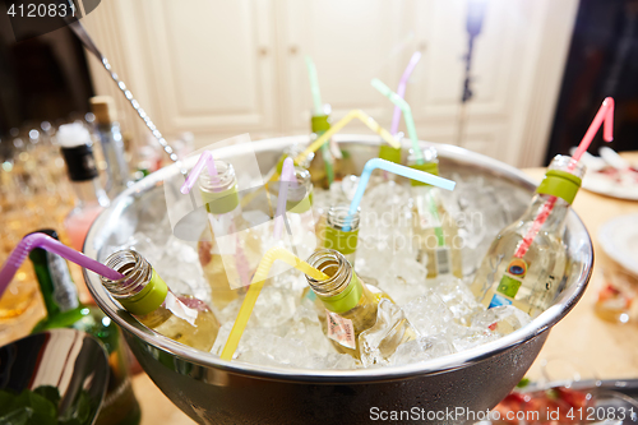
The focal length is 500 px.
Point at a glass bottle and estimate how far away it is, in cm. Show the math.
Position in the image: (540, 253)
Edge pixels: (504, 304), (573, 160)
Apparent size = sqrt((573 - 504)**2 + (304 - 160)**2) = 160 px
Physical size ~ 15.2 cm
Depth = focal length * physical size / apparent size = 500 * 15.2 / 160 = 47.5 cm
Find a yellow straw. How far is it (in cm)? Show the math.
Position in the image: (324, 139)
Edge pixels: (241, 199), (375, 121)
Apparent size = sqrt((375 - 241)**2 + (199 - 121)**2) = 155 px
Physical size ~ 16.0 cm
Depth = focal length * physical size / apparent size = 500 * 16.0 / 155 = 51.6 cm
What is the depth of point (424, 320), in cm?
43.1
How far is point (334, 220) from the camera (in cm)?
44.8
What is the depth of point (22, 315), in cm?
68.7
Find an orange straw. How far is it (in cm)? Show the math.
Position in the image: (577, 156)
Edge pixels: (516, 257), (613, 100)
Apparent size = sqrt((613 - 516)**2 + (257 - 100)**2) = 185 px
Physical size ~ 16.1 cm
Depth = focal length * physical size / apparent size = 500 * 16.1 / 185 = 43.5 cm
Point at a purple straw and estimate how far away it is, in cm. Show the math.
Position in the image: (403, 89)
Edge pixels: (391, 133), (415, 51)
Apparent size = sqrt((415 - 391)**2 + (133 - 51)**2) = 85 px
Physical size ~ 9.2 cm
Depth = focal length * physical size / apparent size = 500 * 9.2 / 85 = 54.1 cm
